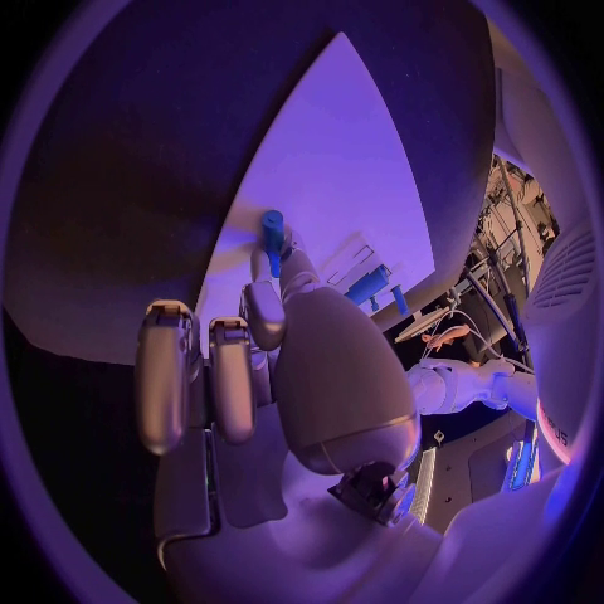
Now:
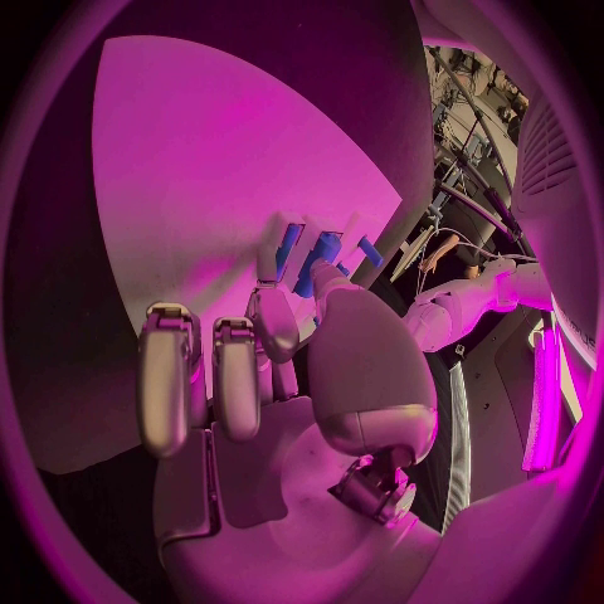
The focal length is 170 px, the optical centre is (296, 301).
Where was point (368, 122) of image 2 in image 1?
[435, 200]
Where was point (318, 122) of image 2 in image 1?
[408, 186]
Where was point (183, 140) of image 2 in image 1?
[336, 144]
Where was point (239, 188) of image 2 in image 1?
[347, 200]
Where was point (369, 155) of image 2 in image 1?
[426, 224]
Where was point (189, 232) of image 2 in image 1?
[302, 207]
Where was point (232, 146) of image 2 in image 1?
[358, 170]
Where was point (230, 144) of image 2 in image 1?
[358, 168]
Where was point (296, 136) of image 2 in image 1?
[392, 188]
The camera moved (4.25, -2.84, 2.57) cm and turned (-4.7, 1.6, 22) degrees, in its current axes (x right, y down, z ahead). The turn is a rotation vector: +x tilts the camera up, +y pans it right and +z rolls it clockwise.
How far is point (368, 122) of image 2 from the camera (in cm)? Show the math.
Same point in image 1: (435, 200)
Lens distortion: too large to triangulate
Depth ≈ 10.9 cm
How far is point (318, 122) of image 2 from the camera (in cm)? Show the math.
Same point in image 1: (408, 186)
Lens distortion: too large to triangulate
Depth ≈ 8.9 cm
